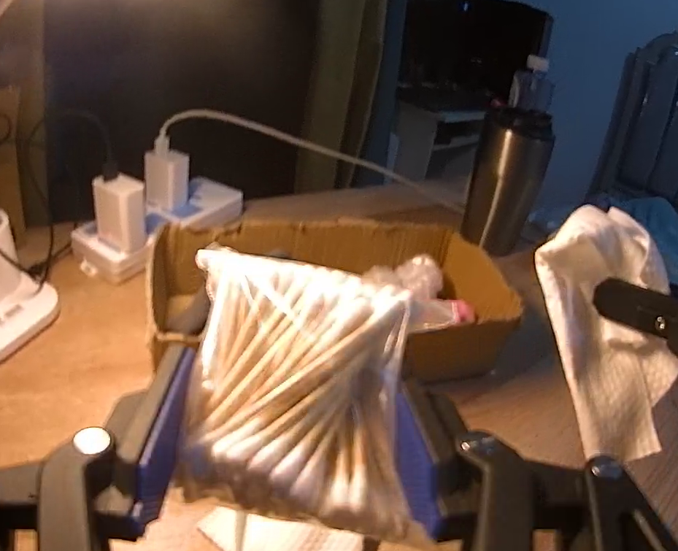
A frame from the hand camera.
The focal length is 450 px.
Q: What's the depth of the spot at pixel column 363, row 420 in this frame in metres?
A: 0.108
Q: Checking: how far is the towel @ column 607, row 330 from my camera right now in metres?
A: 0.180
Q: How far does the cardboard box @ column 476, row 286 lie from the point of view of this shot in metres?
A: 0.375
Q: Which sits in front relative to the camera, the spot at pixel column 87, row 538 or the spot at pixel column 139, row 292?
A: spot at pixel column 87, row 538
